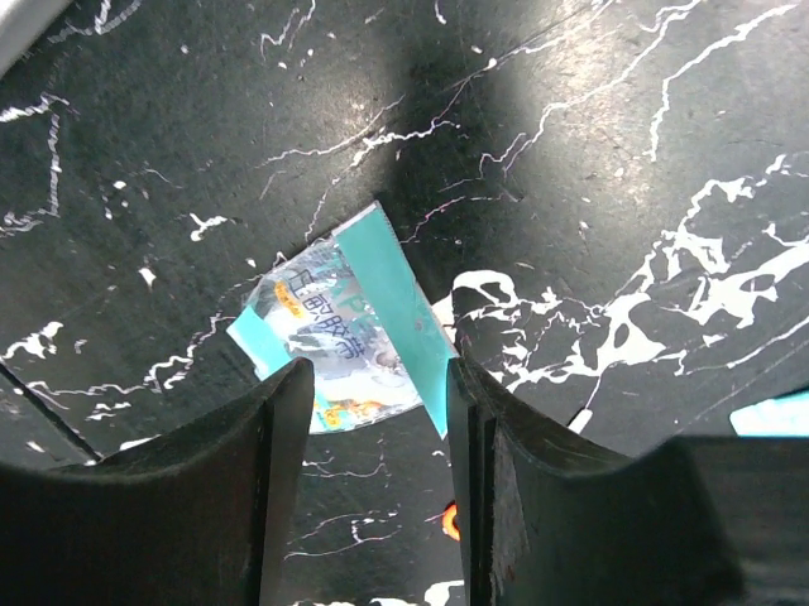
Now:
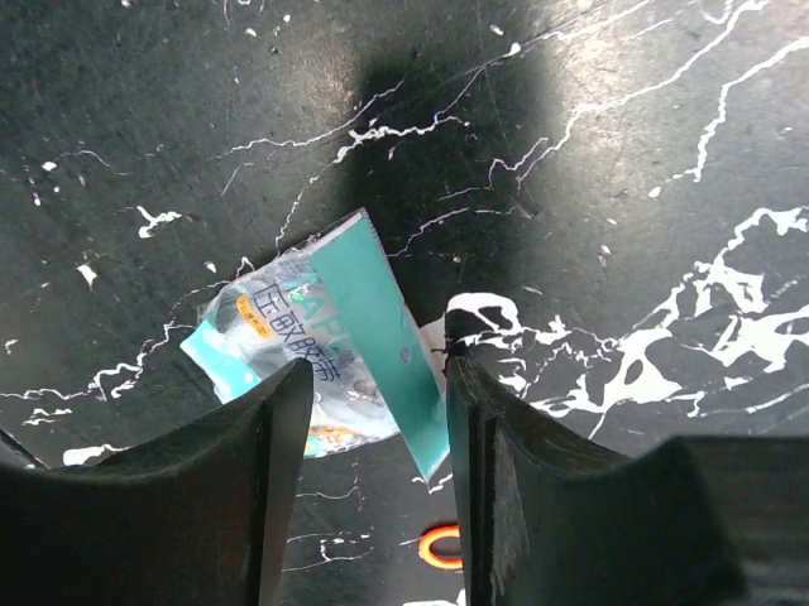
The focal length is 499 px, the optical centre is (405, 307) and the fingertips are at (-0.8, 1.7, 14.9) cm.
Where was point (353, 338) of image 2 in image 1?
[375, 314]
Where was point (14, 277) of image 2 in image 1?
[87, 282]
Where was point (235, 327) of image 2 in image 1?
[273, 312]
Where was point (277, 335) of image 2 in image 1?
[309, 314]
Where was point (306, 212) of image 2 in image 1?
[330, 209]
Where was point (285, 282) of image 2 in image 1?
[314, 268]
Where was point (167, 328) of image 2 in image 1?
[214, 321]
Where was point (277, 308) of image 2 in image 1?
[308, 291]
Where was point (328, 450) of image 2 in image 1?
[356, 424]
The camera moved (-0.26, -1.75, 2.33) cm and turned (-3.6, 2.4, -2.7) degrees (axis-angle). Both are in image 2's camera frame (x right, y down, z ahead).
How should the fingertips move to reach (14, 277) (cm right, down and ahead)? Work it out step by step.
In image 1: (87, 282)
Lens distortion: small
With the camera's turn undone = (87, 282) rotated by (3.6, -2.4, 2.7) degrees = (57, 233)
Disparity in y = 233 - 277 = -44 px
Pixels from centre = 233 - 307 = -74 px
Depth = (focal length × move down - pixels from centre × move ahead) / disparity = (499 × (-1.75) - (-74) × 2.33) / (-44) = (-873.25 - (-172.42)) / (-44) = -700.83 / (-44) = 15.9 cm
Right of the camera = (x - centre x) × depth / focal length = (14 - 405) × 15.9 / 499 = -12.5 cm
Down from the camera = (y - centre y) × depth / focal length = (277 - 307) × 15.9 / 499 = -1.0 cm
From the fingertips = (right, down, depth) - fingertips = (-12.5, -1.0, 15.9) - (-0.8, 1.7, 14.9) = (-11.7, -2.7, 1.0) cm
Is that point where the fingertips would close? no
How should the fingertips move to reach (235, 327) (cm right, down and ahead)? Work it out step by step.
In image 1: (273, 312)
Lens distortion: small
With the camera's turn undone = (273, 312) rotated by (3.6, -2.4, 2.7) degrees = (251, 274)
Disparity in y = 274 - 327 = -53 px
Pixels from centre = 274 - 307 = -33 px
Depth = (focal length × move down - pixels from centre × move ahead) / disparity = (499 × (-1.75) - (-33) × 2.33) / (-53) = (-873.25 - (-76.89)) / (-53) = -796.36 / (-53) = 15.0 cm
Right of the camera = (x - centre x) × depth / focal length = (235 - 405) × 15.0 / 499 = -5.1 cm
Down from the camera = (y - centre y) × depth / focal length = (327 - 307) × 15.0 / 499 = 0.6 cm
From the fingertips = (right, down, depth) - fingertips = (-5.1, 0.6, 15.0) - (-0.8, 1.7, 14.9) = (-4.3, -1.1, 0.1) cm
Is that point where the fingertips would close? maybe
